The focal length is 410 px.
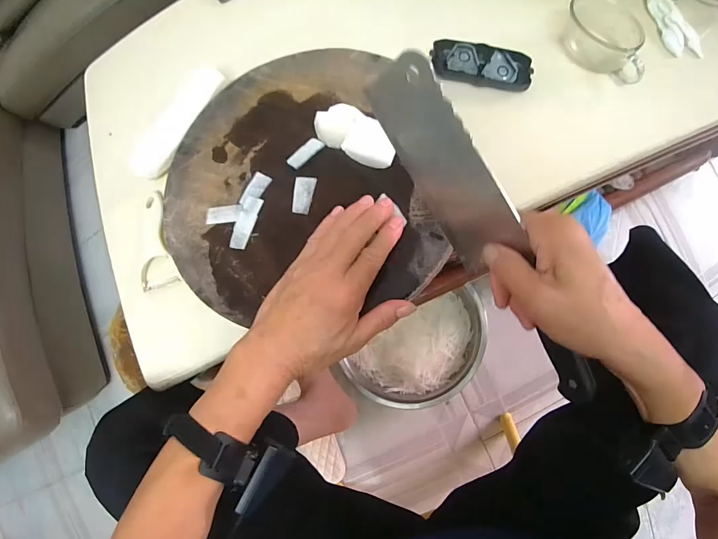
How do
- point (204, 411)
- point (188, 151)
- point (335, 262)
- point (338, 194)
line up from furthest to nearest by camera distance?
point (188, 151) > point (338, 194) > point (335, 262) > point (204, 411)

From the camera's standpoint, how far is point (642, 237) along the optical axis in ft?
1.244

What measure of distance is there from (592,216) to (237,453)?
2.325 ft

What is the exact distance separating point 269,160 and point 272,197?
0.044 metres

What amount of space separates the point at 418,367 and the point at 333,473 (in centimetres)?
29.2

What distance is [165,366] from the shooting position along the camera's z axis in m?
0.417

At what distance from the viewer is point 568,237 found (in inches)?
8.51

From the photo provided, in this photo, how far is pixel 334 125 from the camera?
0.363 m

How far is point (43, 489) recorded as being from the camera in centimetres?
98.0

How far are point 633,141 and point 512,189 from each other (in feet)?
0.625

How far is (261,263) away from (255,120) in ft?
0.527

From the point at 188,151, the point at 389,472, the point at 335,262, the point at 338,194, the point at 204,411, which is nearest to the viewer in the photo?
the point at 204,411

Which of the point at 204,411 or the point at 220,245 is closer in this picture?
the point at 204,411

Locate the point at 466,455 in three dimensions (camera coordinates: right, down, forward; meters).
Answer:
(0.226, 0.378, 0.770)

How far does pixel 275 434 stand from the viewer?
504mm

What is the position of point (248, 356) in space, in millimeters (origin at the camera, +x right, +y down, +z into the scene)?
(-87, 67, 312)

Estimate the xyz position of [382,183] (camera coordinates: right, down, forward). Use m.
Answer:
(0.021, -0.079, 0.373)

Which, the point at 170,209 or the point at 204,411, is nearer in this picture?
the point at 204,411

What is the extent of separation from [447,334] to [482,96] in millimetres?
479

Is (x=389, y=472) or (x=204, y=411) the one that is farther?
(x=389, y=472)

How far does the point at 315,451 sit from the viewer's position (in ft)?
2.623

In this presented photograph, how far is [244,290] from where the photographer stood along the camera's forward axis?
373 mm

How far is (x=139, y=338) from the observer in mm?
430
